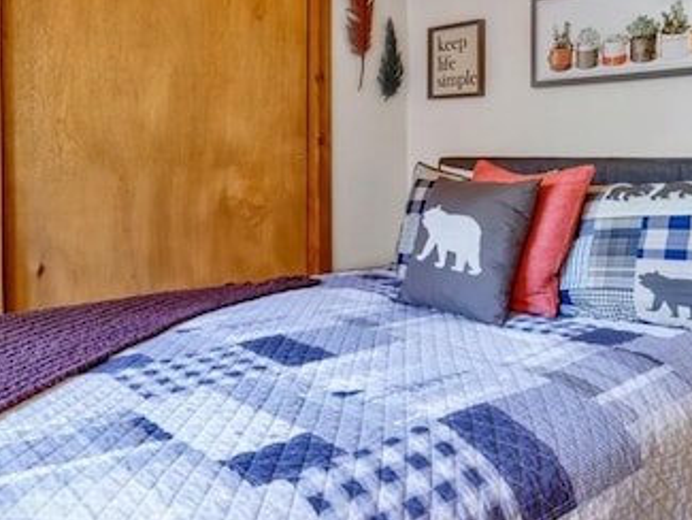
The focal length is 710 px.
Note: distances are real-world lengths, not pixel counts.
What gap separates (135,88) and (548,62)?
1465 mm

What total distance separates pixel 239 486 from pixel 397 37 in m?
2.52

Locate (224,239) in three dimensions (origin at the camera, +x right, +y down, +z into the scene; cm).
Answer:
(-45, -8, 270)

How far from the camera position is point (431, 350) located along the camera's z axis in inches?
59.0

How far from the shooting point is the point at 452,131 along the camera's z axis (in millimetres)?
2961

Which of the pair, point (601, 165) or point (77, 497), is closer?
point (77, 497)

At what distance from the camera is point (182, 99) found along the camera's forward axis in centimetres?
253

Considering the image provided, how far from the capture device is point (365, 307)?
1929 mm

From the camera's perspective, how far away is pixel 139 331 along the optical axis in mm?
1624

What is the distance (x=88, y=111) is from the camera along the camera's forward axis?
2.35 metres

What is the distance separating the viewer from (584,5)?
2.37m

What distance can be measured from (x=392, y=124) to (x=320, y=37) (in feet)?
1.68

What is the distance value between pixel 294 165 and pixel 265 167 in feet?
0.47

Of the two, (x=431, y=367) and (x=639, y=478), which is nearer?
(x=639, y=478)

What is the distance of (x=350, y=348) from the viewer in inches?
59.4

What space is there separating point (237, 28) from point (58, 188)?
0.86m

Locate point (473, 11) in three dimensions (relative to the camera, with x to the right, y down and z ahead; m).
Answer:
(0.52, -1.01, 2.79)

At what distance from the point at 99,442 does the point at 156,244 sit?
1.58 meters

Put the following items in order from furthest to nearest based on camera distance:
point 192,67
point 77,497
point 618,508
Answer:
point 192,67 → point 618,508 → point 77,497

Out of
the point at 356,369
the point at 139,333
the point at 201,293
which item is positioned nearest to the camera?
the point at 356,369

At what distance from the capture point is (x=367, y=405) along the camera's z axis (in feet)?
3.82

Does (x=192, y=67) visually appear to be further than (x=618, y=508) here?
Yes

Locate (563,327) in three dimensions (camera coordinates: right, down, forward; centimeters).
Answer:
(52, 16, 170)
